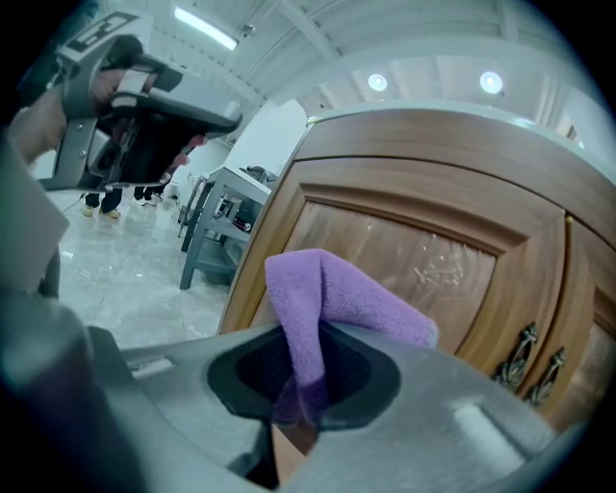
What's the camera-distance offset of point (250, 140) beyond the cloth at pixel (326, 294)? Answer in cm.
219.6 cm
So how far away from us is point (290, 327) in this picture? Answer in cm.
7.6 cm
how far is the cloth at pixel (326, 294) from point (269, 145) in real life
Answer in cm.
362.5 cm
closer to camera: point (253, 140) or point (390, 165)?
point (390, 165)
Let me know the depth of point (294, 140). Answer in cm.
329.7 cm
